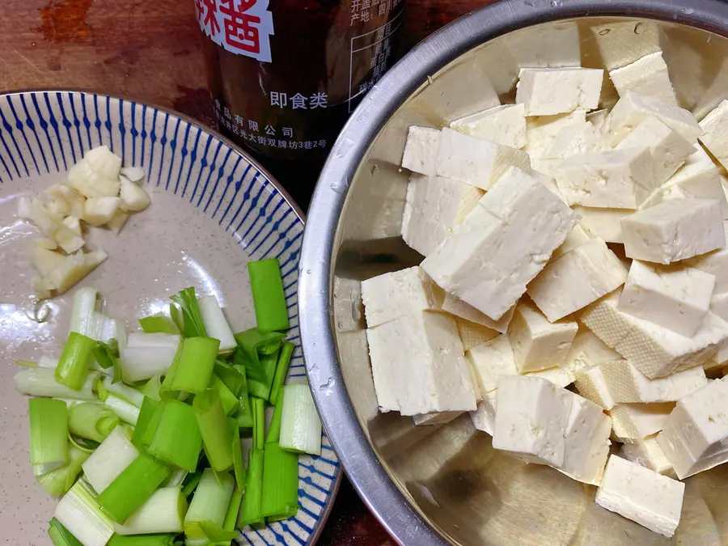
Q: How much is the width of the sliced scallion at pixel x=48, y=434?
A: 1.4 cm
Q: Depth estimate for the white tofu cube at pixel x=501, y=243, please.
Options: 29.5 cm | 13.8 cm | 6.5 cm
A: 29.5 cm
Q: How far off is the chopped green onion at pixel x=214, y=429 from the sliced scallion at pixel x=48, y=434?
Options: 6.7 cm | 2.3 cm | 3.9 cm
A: 6.7 cm
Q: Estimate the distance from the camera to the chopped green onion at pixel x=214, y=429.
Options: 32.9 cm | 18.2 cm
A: 32.9 cm
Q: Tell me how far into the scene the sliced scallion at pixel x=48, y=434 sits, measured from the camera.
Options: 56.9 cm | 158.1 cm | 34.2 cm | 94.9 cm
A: 34.2 cm
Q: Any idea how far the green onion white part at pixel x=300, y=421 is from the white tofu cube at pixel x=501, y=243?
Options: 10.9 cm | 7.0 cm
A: 10.9 cm
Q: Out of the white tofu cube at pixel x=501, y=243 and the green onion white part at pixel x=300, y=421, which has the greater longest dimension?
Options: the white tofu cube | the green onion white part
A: the white tofu cube
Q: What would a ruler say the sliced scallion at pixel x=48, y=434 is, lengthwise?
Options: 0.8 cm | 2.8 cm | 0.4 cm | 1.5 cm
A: 2.8 cm
